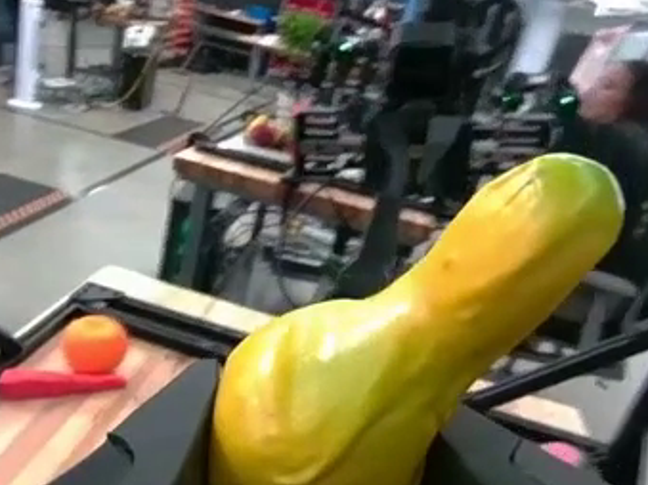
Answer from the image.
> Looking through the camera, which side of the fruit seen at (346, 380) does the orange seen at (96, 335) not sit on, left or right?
right
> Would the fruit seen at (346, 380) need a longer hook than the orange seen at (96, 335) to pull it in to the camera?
no
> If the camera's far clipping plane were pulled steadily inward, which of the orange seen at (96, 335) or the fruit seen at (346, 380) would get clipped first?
the orange
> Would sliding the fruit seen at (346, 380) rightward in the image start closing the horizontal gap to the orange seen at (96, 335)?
no
